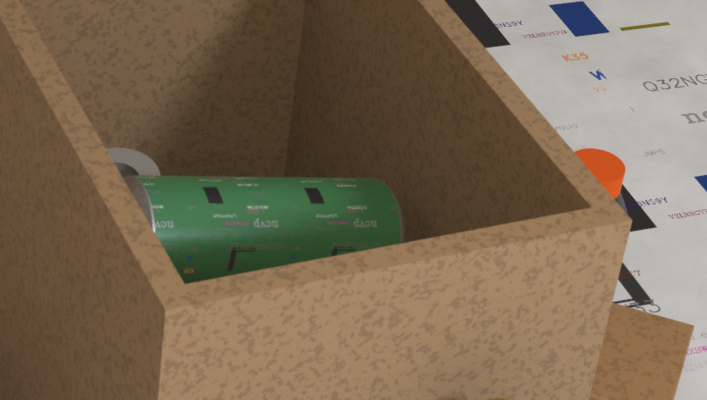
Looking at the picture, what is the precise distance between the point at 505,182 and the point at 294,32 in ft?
0.717

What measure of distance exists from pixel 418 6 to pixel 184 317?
0.820ft

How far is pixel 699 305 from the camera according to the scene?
118.2cm

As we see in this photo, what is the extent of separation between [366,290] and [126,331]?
9.5 cm

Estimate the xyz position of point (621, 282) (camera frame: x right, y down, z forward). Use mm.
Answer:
(149, 46, 1191)

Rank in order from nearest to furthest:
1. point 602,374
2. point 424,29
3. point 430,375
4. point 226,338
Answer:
1. point 226,338
2. point 430,375
3. point 424,29
4. point 602,374

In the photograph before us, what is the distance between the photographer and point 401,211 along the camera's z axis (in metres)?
0.993

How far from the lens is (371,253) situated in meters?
0.824

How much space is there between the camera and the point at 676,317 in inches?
46.12

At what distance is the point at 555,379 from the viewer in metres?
0.902

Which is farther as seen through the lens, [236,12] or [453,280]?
[236,12]

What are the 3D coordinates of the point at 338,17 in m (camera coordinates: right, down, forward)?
(-0.008, -0.091, 1.066)

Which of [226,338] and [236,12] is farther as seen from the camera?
[236,12]

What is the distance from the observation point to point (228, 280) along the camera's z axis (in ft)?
2.628

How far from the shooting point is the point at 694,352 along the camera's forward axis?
1.148 meters

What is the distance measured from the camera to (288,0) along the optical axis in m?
1.095

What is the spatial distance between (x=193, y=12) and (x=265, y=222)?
16.6 cm

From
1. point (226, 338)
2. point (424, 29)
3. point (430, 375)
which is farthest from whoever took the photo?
point (424, 29)

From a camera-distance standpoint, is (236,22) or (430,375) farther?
(236,22)

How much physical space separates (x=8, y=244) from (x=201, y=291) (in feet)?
0.689

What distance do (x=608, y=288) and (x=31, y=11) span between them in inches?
12.89

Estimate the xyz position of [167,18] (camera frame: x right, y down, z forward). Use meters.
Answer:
(-0.093, -0.091, 1.070)

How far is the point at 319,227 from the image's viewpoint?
0.965m
